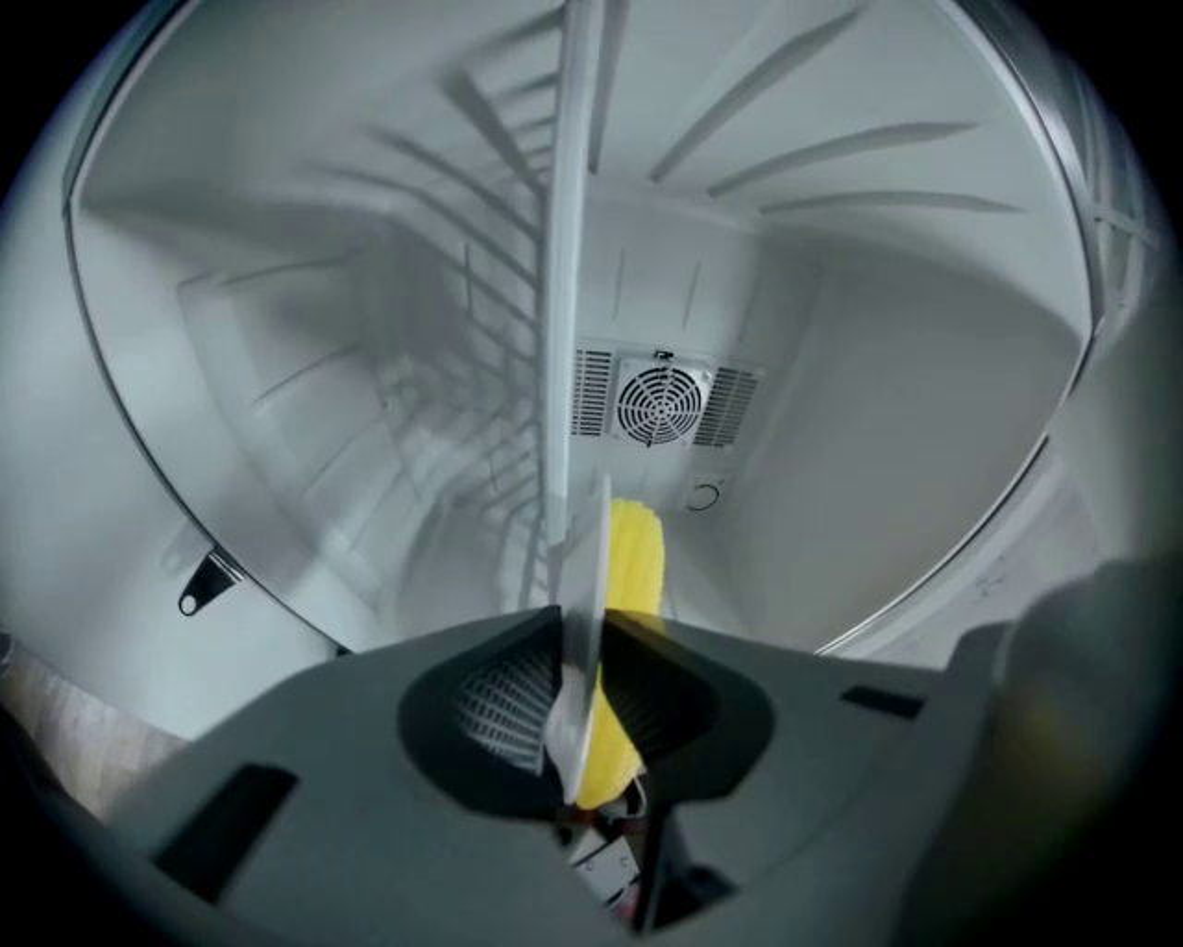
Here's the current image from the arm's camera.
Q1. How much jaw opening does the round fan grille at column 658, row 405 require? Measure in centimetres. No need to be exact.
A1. 8

